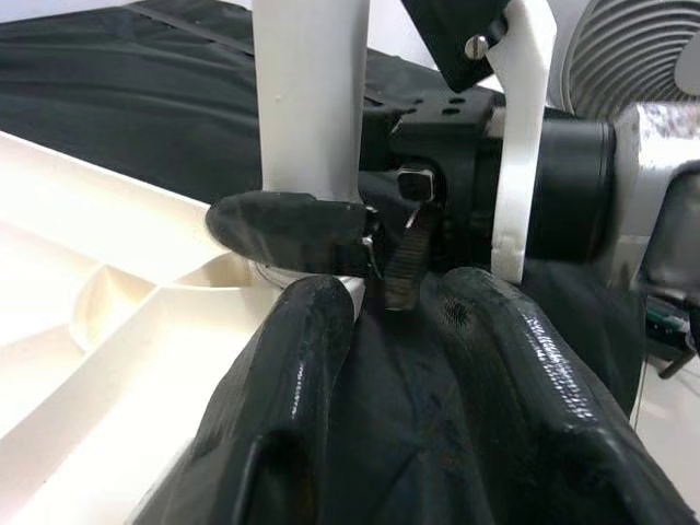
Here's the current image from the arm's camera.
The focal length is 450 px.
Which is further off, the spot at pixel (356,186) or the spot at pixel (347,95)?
spot at pixel (356,186)
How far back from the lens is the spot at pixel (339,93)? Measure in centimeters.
14.2
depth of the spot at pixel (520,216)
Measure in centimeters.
12.0
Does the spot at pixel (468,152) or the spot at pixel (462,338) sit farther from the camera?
spot at pixel (468,152)
